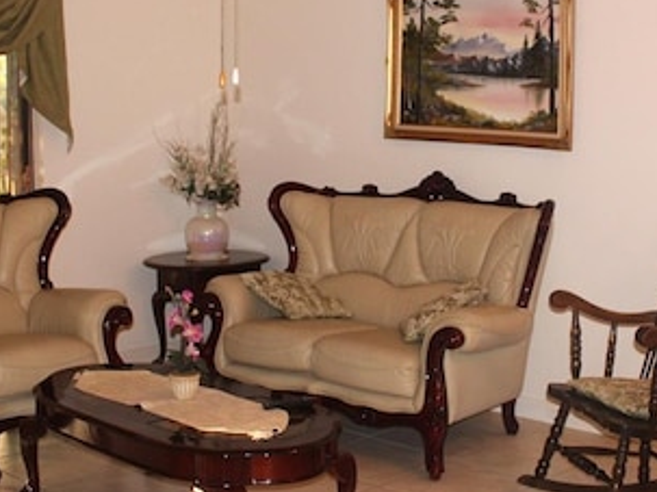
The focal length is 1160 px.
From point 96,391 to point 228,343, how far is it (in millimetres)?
1173

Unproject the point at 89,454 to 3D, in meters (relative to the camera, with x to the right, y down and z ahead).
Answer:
(-0.99, 0.87, 4.96)

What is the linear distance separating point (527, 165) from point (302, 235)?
3.91 ft

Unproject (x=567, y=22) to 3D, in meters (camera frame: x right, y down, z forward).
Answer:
(1.09, -1.02, 5.16)

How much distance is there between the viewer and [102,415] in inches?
155

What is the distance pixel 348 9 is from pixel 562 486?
9.39 ft

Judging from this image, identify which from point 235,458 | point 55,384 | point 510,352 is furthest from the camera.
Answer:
point 510,352

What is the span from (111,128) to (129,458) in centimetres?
284

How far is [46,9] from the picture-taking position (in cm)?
585

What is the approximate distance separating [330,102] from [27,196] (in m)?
1.71

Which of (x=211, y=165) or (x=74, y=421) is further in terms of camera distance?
(x=211, y=165)

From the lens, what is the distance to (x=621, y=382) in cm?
428

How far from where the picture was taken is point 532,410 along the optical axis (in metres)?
5.52

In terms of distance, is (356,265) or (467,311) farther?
(356,265)

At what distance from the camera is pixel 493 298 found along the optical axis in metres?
5.16

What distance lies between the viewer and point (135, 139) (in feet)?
20.9

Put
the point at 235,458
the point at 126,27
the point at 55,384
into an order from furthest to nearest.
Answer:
the point at 126,27
the point at 55,384
the point at 235,458

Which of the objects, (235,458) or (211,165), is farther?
(211,165)

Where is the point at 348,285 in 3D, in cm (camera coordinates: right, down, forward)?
(10, 19, 558)

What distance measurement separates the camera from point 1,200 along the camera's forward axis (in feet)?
17.7

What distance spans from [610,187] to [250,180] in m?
2.30

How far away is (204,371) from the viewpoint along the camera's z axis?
4.42 m

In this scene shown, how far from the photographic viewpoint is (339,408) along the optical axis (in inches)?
196
